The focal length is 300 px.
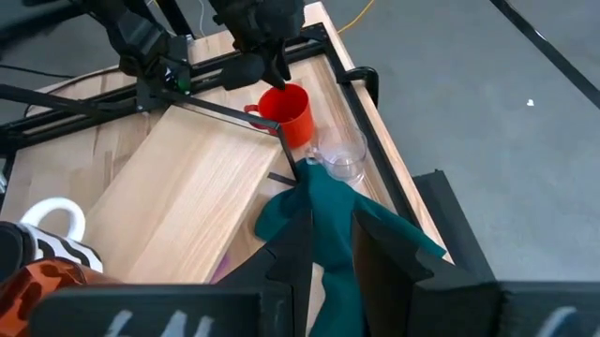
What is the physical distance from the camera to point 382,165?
1.698 ft

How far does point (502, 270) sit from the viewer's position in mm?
1201

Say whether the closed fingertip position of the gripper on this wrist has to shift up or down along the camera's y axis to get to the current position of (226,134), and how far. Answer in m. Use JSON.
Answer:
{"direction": "up", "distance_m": 0.067}

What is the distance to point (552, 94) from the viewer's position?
1557 mm

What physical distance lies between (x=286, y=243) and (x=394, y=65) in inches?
75.57

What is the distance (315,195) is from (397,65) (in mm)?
1567

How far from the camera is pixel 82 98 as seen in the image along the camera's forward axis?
728mm

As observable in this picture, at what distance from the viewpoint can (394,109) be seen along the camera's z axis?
1.647 meters

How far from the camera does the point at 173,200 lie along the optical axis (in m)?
0.385

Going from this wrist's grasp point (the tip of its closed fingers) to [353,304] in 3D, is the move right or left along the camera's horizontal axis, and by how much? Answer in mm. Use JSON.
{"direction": "right", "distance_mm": 51}

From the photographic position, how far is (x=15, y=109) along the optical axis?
74.0 cm

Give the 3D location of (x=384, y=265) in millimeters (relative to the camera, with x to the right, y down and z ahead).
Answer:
(19, 23, 73)

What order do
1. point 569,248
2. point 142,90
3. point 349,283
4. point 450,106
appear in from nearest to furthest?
point 349,283, point 142,90, point 569,248, point 450,106

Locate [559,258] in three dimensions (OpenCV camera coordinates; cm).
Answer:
(100.5, 35.8, 119.3)

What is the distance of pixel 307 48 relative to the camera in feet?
2.227

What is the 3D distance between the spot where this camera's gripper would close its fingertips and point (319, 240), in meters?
0.363

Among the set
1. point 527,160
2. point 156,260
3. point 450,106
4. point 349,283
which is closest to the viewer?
point 156,260

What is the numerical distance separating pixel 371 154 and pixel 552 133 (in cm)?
142.6

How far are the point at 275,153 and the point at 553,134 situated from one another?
1.632 metres

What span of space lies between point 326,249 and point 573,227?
52.69 inches

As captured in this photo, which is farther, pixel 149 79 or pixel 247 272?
pixel 149 79

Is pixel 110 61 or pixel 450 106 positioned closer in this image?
pixel 450 106

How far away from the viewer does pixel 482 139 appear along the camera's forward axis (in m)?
1.491

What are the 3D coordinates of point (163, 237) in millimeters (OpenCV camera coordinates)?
(-170, 82, 364)

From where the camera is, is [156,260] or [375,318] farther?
[156,260]

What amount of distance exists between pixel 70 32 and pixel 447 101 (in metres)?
2.885

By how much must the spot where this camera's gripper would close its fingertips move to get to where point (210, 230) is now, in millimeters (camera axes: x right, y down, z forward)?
(-123, 55, 251)
